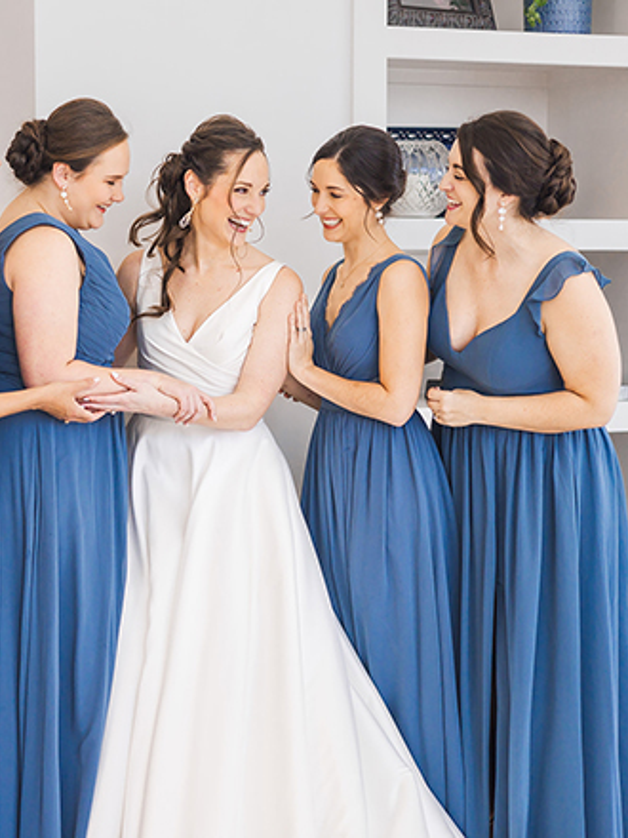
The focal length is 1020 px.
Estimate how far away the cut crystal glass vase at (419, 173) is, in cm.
296.5
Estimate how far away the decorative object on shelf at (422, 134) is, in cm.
322.1
